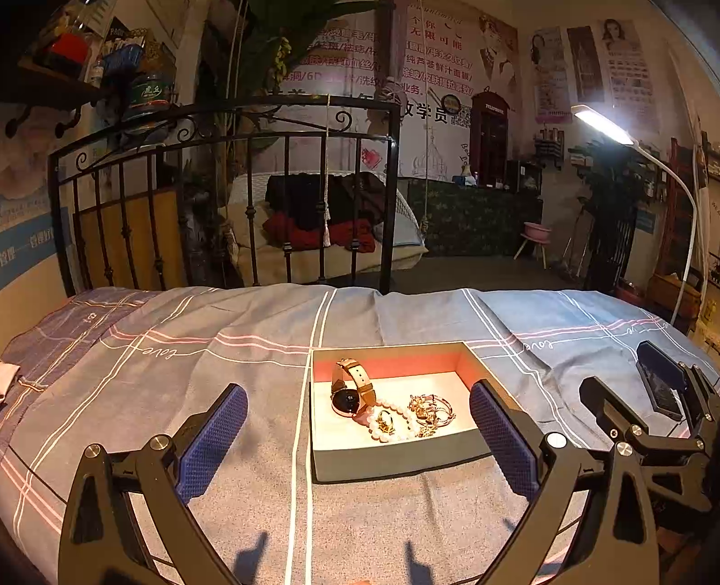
Q1. what's the gap in depth from the tan strap at <366, 385> to pixel <367, 359>
Round it.
A1. Something like 6 cm.

